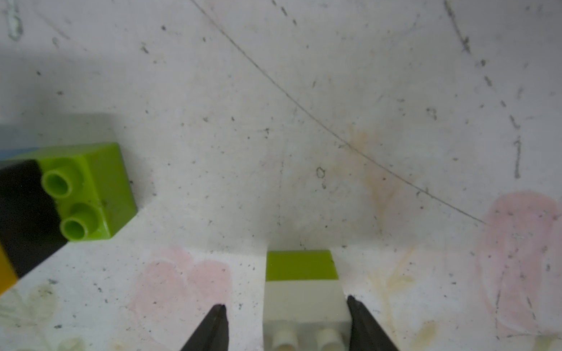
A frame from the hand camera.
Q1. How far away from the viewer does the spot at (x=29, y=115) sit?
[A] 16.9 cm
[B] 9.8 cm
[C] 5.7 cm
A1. B

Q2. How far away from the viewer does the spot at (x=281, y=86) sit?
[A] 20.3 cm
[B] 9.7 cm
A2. B

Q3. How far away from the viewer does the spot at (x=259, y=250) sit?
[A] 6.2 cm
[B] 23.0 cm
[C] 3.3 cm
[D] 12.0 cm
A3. D

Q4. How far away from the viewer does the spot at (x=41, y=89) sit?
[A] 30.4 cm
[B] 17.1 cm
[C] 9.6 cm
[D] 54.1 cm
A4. C

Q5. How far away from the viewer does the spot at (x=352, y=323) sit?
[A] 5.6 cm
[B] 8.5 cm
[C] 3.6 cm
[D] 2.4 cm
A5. B

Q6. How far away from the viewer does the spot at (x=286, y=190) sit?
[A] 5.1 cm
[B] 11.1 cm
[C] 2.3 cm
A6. B

